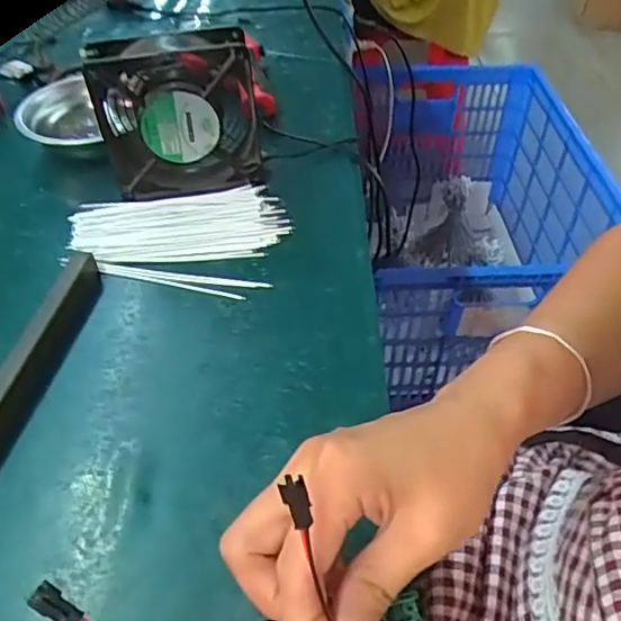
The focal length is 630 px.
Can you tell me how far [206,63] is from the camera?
468 mm

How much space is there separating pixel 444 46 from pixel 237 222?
127.4 cm

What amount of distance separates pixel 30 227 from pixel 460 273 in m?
0.579

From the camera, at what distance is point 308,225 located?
0.494 m

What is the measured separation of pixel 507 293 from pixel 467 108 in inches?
23.74

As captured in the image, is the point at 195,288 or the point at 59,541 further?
the point at 195,288

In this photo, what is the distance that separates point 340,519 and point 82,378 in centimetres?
23.2

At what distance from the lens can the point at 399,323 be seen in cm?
96.4

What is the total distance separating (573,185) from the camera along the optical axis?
3.801 ft

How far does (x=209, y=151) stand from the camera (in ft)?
1.682

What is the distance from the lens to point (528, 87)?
4.276ft

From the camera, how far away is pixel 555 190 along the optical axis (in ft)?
4.036

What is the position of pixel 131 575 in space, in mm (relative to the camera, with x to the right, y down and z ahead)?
(-88, 130, 310)

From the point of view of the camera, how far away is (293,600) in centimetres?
22.5

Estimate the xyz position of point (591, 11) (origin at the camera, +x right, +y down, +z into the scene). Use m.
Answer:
(0.944, -1.004, 2.122)

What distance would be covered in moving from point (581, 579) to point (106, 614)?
0.233 m

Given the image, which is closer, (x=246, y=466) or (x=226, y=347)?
(x=246, y=466)

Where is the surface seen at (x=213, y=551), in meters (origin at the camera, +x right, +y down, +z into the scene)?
(-0.049, 0.120, 0.315)

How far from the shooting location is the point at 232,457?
356 millimetres

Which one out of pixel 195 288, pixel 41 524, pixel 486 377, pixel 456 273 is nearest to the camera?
pixel 486 377

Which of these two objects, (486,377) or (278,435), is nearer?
(486,377)

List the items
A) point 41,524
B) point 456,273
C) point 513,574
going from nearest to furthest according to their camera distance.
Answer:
1. point 41,524
2. point 513,574
3. point 456,273
